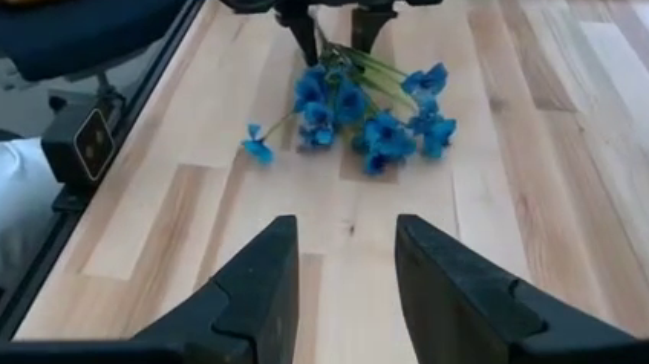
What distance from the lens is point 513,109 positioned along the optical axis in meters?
0.467

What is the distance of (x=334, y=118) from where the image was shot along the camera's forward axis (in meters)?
0.404

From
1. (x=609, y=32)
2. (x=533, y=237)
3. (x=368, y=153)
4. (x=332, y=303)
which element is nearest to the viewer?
(x=332, y=303)

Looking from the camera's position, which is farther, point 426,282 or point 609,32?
point 609,32

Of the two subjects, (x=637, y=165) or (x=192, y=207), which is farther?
(x=637, y=165)

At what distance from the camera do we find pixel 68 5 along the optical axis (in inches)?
46.57

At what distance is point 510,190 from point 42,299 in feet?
1.129

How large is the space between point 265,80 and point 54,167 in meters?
0.211

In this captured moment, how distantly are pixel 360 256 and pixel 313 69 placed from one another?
0.159 metres

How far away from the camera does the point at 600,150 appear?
432 mm

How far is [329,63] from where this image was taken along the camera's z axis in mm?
416

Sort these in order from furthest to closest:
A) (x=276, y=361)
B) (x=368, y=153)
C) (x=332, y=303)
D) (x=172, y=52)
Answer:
1. (x=172, y=52)
2. (x=368, y=153)
3. (x=332, y=303)
4. (x=276, y=361)

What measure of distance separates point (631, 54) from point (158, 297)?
539 millimetres

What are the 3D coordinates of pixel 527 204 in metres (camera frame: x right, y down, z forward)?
(0.154, 0.016, 0.386)

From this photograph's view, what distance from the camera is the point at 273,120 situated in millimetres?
445

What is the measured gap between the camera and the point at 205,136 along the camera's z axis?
42.7 centimetres

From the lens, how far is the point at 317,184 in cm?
39.3

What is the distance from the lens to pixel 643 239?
36.7 centimetres

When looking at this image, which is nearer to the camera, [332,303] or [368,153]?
[332,303]

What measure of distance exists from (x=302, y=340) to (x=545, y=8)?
0.523 metres

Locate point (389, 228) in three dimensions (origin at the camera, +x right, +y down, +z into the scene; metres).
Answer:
(0.047, 0.033, 0.365)

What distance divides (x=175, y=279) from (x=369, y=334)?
0.131 meters

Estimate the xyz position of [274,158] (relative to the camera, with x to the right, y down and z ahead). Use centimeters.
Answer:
(-4.2, -2.0, 41.2)
